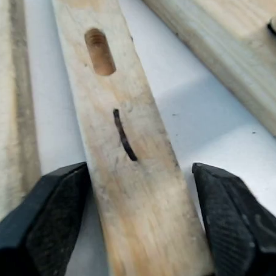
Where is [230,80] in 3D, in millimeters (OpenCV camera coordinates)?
(56, -35, 115)

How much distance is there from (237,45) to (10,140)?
0.413 ft

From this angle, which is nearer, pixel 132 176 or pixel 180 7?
pixel 132 176

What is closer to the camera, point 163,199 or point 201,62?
point 163,199

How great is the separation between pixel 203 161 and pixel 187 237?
0.145ft

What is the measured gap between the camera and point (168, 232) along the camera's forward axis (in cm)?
7.0

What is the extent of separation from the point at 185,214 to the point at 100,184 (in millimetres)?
37

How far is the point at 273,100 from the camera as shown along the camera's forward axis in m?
0.098

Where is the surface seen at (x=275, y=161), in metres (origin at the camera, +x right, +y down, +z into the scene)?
(0.076, 0.013, 0.102)

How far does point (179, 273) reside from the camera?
6.5 cm

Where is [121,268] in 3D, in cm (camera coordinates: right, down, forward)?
(-0.6, 4.9, 6.6)

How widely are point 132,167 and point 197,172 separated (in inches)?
1.25

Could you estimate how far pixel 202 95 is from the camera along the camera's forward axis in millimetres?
116

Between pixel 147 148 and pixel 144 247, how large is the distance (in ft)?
0.132

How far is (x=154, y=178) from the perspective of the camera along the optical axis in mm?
79

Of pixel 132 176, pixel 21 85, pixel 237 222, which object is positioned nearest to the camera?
pixel 237 222

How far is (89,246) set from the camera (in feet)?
0.283

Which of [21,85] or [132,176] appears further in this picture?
[21,85]

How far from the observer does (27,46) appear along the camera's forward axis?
128mm

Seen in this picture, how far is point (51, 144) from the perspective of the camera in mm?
103

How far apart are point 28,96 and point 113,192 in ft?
0.262

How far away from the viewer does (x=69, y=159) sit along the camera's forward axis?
10.2 centimetres

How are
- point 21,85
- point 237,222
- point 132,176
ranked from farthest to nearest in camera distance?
point 21,85
point 132,176
point 237,222
